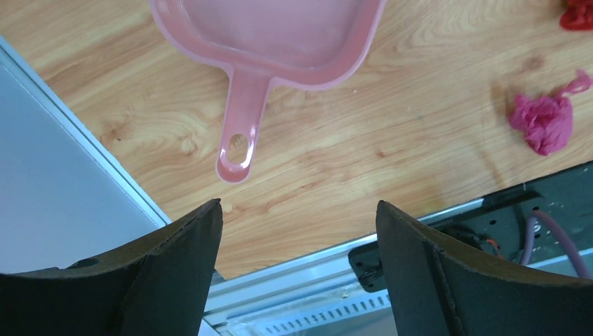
Please estimate how far the handle at [249, 83] lies ahead of the gripper tips along its pointing axis. [centimeters]
~9.7 centimeters
From the tips of the fingers, how far is it to the pink dustpan at [280, 42]? [centimeters]
~13.0 centimeters
